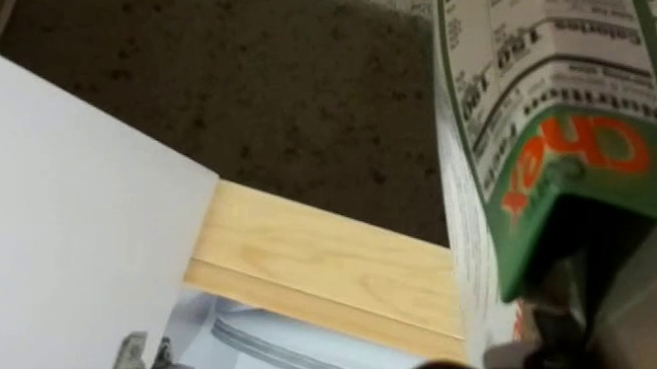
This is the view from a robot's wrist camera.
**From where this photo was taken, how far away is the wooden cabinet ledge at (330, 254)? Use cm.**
Somewhere near 44.1cm.

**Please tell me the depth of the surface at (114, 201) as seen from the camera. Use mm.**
About 347mm.

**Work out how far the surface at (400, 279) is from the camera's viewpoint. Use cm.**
Somewhere near 43.2cm.

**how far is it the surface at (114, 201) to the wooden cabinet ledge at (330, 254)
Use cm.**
Around 14.0cm, point to point.

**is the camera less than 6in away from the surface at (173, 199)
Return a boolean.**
False

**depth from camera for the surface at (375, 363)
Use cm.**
The depth is 43.8cm.

